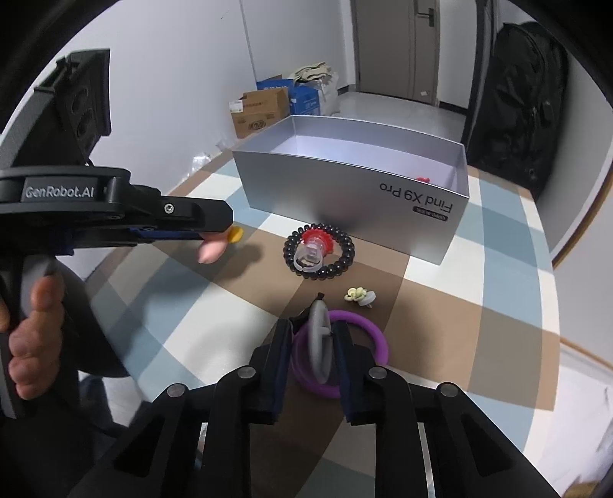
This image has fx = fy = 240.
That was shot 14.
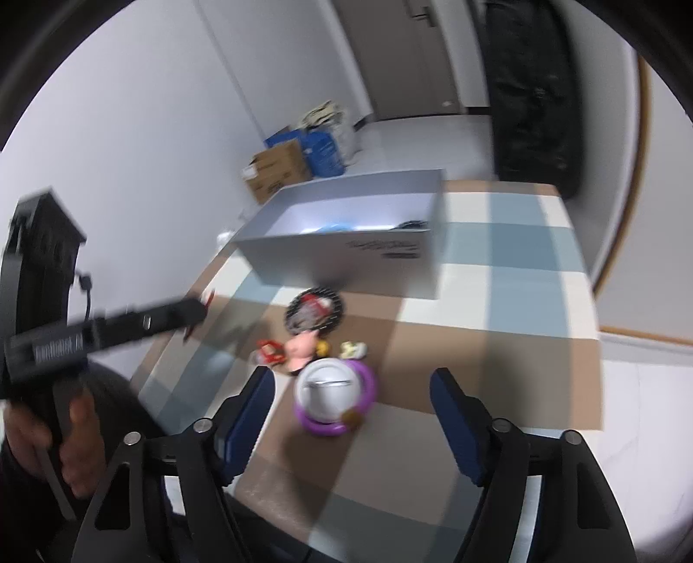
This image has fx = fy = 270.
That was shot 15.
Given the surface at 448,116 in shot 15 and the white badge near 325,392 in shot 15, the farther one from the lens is the surface at 448,116 in shot 15.
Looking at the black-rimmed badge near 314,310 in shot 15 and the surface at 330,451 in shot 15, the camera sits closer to the surface at 330,451 in shot 15.
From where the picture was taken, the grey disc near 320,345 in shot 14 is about 0.11 m away.
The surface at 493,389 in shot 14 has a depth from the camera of 0.10 m.
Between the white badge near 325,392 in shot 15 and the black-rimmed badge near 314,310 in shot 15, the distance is 0.07 m.
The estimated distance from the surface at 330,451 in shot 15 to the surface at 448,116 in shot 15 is 2.54 m.
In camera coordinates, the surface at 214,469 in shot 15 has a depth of 0.06 m.
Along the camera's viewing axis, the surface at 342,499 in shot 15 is 0.12 m out.
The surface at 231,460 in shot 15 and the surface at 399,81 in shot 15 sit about 2.67 m from each other.
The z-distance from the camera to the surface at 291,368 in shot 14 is 0.13 m.
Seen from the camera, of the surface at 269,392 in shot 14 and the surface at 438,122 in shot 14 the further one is the surface at 438,122 in shot 14.
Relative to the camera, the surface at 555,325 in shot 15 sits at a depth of 0.15 m.
